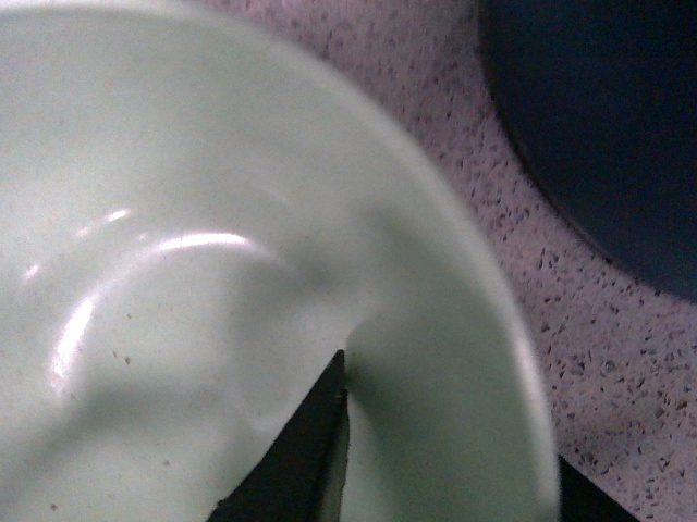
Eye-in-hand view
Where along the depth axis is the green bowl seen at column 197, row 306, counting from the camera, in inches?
roughly 4.3 inches

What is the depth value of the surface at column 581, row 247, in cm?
roughly 12.3 centimetres

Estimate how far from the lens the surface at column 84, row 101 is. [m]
roughly 0.081 metres

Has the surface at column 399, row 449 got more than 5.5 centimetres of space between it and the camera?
yep

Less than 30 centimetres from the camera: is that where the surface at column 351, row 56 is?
yep

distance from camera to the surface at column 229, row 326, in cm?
roughly 11.0 centimetres

